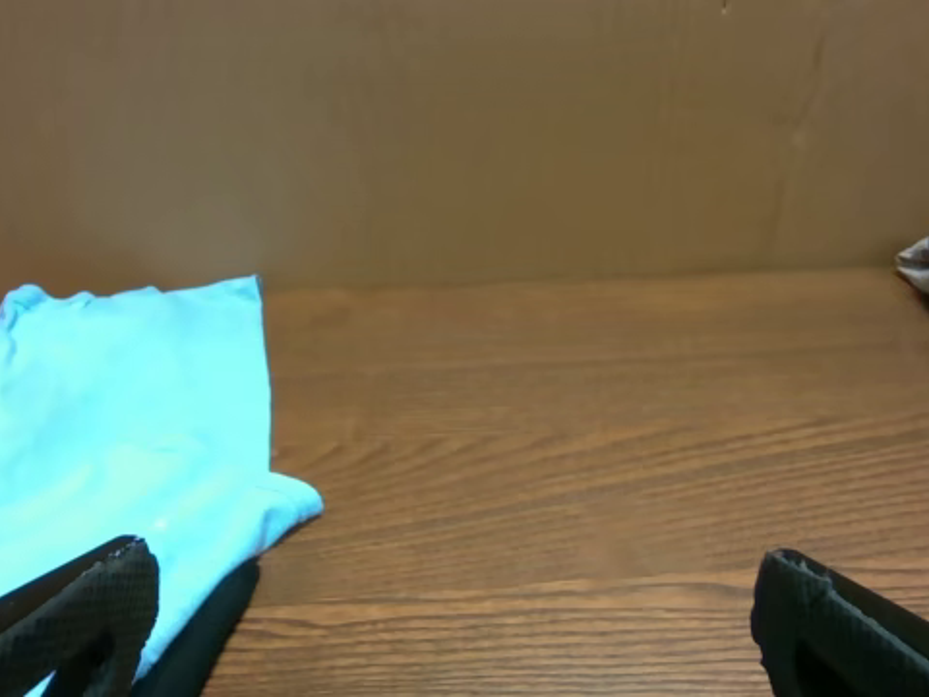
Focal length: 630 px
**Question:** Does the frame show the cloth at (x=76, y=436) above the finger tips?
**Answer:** yes

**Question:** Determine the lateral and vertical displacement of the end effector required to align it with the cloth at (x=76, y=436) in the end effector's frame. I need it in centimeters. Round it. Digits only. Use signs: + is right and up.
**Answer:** [-24, -15]

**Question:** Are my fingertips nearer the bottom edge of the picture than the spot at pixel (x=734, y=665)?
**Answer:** no

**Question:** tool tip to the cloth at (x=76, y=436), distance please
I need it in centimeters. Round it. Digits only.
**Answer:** 38

